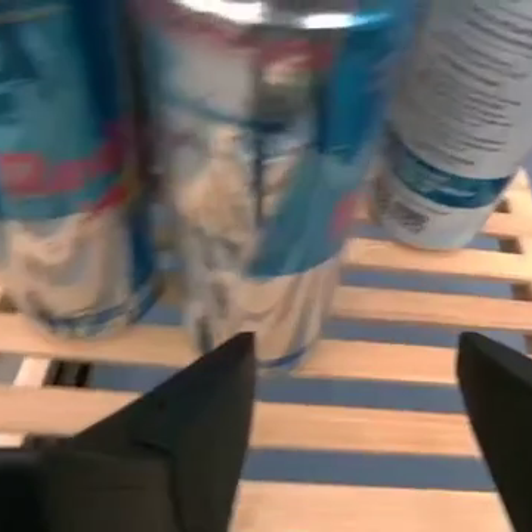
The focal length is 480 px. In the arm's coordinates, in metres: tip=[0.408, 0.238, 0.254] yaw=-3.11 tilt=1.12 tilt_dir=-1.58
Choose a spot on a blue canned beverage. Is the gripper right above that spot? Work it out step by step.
Blue canned beverage: at (5, 67)
Going straight down, the gripper lands at: (322, 490)
Gap right in the image ~ -0.073 m
Gap up in the image ~ 0.029 m
Image right, in the arm's axes = (cos(yaw), sin(yaw)) = (cos(-3.11), sin(-3.11)) = (-1.000, -0.032)
Image up, in the arm's axes = (-sin(yaw), cos(yaw)) = (0.032, -1.000)
Move = gap right * image right + gap up * image up = -0.073 * (-1.000, -0.032) + 0.029 * (0.032, -1.000) = (0.074, -0.027) m
New position = tip + move = (0.408, 0.238) + (0.074, -0.027) = (0.482, 0.211) m
Length of the move = sqrt(0.074**2 + (-0.027)**2) = 0.079 m
Lined up (within 0.02 m)? 0.079 >= 0.02, so no
